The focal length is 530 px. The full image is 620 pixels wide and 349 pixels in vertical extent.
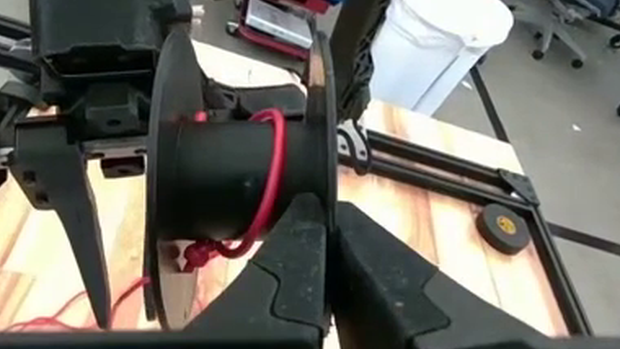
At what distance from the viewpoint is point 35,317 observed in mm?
458

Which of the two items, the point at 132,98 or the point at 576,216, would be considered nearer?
the point at 132,98

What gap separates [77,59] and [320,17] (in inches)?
91.04

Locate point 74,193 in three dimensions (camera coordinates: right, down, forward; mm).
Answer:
(-101, 8, 220)

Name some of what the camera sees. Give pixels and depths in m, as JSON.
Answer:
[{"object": "small dark spool", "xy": [225, 186], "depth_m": 0.120}]

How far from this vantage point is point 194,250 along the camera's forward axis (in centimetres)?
12.3

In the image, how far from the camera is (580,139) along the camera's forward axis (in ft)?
9.516

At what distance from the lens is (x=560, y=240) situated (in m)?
2.232

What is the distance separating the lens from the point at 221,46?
84.91 inches

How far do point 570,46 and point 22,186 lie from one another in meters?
3.896

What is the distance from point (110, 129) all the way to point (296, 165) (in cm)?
14.2

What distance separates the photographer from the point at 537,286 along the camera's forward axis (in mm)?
755

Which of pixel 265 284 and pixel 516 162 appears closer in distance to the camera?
pixel 265 284

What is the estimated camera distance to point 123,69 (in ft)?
0.709

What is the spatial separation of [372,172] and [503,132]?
207.1 centimetres

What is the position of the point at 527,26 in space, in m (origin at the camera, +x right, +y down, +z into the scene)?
(1.502, -1.028, 3.673)

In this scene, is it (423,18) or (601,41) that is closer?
(423,18)

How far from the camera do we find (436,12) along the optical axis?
5.842 feet
